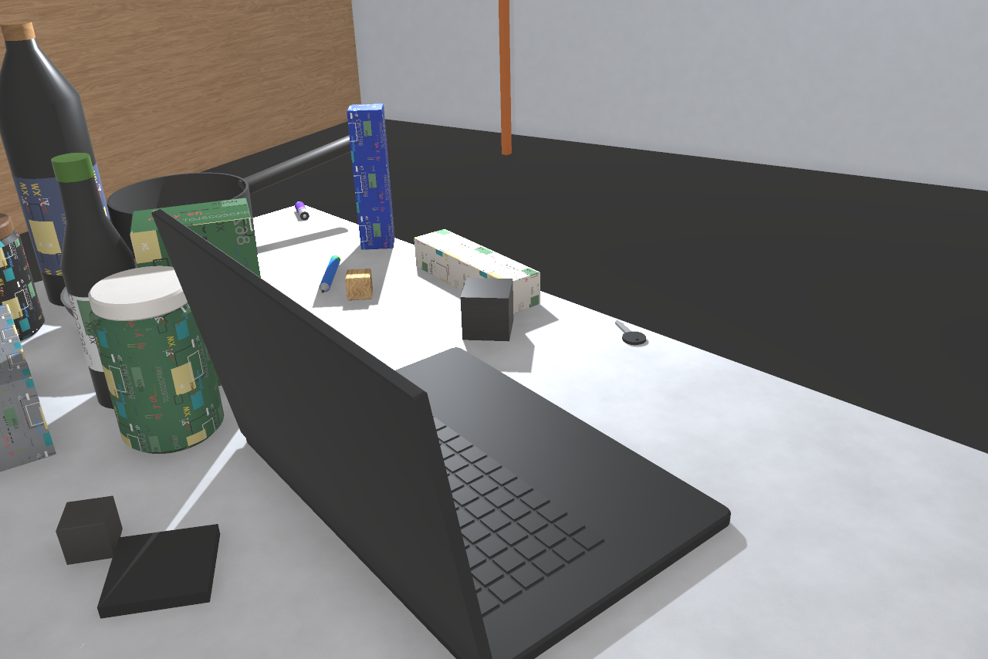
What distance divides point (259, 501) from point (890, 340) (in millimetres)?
2209

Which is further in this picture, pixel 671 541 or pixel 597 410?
pixel 597 410

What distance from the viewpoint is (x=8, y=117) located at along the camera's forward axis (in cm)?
89.7

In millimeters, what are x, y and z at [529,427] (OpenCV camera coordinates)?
(30, 84, 725)

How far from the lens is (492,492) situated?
64.5cm

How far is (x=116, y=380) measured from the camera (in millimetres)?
690

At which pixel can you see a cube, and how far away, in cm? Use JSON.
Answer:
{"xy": [359, 284], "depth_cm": 98.2}

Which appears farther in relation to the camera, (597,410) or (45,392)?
(45,392)

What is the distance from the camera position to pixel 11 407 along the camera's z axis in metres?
0.692

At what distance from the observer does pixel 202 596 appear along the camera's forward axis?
56.6 centimetres

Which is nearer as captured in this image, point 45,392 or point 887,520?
point 887,520

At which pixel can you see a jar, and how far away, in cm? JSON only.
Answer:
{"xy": [154, 361], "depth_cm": 68.0}

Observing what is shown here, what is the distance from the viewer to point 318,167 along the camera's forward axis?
4.149m

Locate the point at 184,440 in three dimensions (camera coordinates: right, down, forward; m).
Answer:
(-0.263, 0.094, 0.719)

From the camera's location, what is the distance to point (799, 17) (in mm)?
3679

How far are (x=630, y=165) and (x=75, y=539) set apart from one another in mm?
3702

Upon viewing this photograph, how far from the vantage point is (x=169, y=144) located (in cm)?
394.4

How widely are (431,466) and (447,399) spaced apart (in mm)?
366

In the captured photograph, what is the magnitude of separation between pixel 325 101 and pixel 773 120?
2.437 meters
